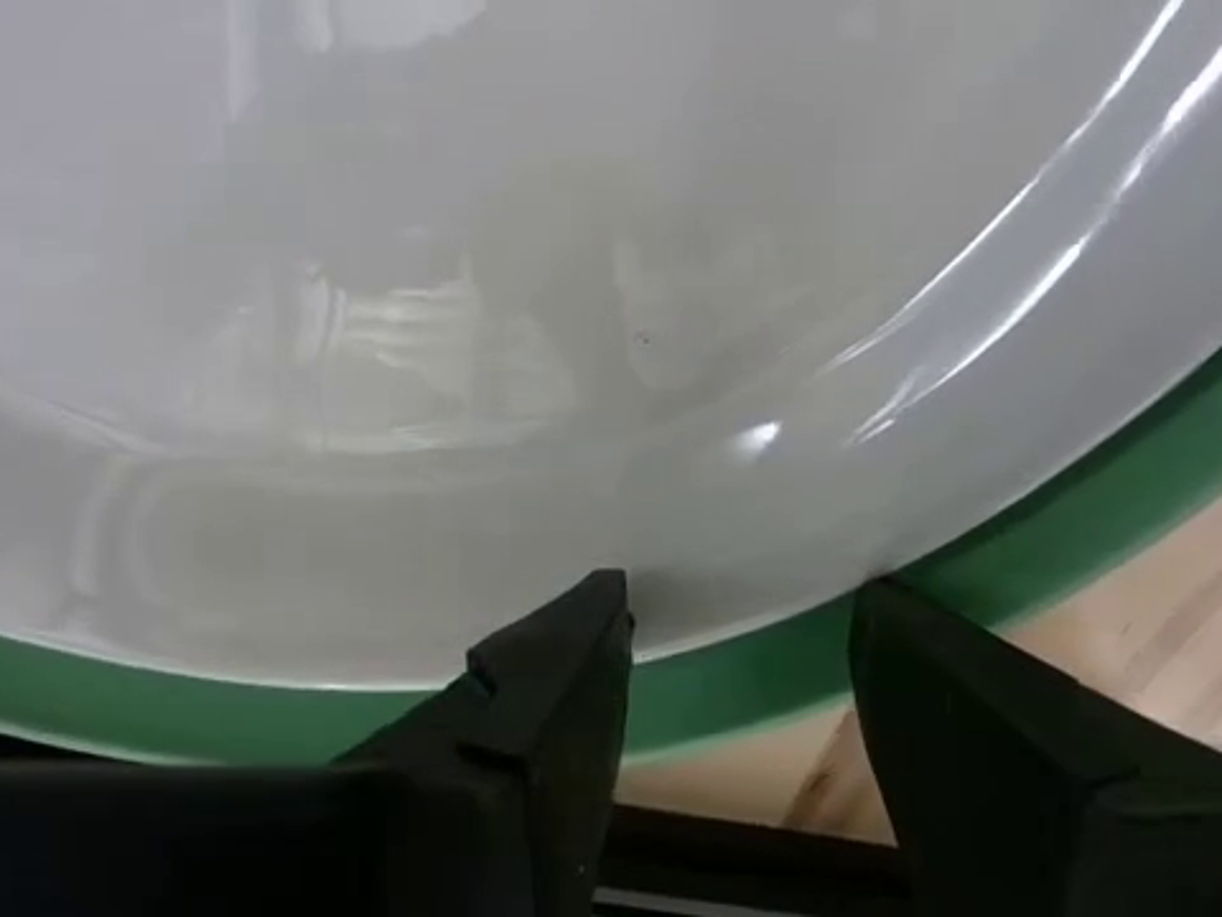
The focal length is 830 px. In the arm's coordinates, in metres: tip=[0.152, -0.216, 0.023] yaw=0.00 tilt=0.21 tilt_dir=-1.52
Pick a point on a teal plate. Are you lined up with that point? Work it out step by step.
Teal plate: at (6, 686)
Where the gripper would land: (713, 599)
Offset right in the image ≈ -0.107 m
Offset up in the image ≈ -0.019 m
Image right, in the arm's axes = (cos(yaw), sin(yaw)) = (cos(0.00), sin(0.00)) = (1.000, 0.000)
Image up, in the arm's axes = (-sin(yaw), cos(yaw)) = (0.000, 1.000)
Move = offset right × image right + offset up × image up = -0.107 × (1.000, 0.000) + (-0.019) × (0.000, 1.000) = (-0.107, -0.019) m
Goal = tip + move = (0.152, -0.216) + (-0.107, -0.019) = (0.045, -0.235) m
Length of the move = √((-0.107)² + (-0.019)²) = 0.109 m
Lined up (within 0.02 m)? 0.109 ≥ 0.02, so no
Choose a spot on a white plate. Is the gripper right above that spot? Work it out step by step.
White plate: at (367, 309)
Where the gripper would land: (713, 599)
Offset right in the image ≈ -0.048 m
Offset up in the image ≈ 0.032 m
Image right, in the arm's axes = (cos(yaw), sin(yaw)) = (cos(0.00), sin(0.00)) = (1.000, 0.000)
Image up, in the arm's axes = (-sin(yaw), cos(yaw)) = (0.000, 1.000)
Move = offset right × image right + offset up × image up = -0.048 × (1.000, 0.000) + 0.032 × (0.000, 1.000) = (-0.048, 0.032) m
Goal = tip + move = (0.152, -0.216) + (-0.048, 0.032) = (0.104, -0.184) m
Length of the move = √((-0.048)² + 0.032²) = 0.058 m
Lined up (within 0.02 m)? 0.058 ≥ 0.02, so no
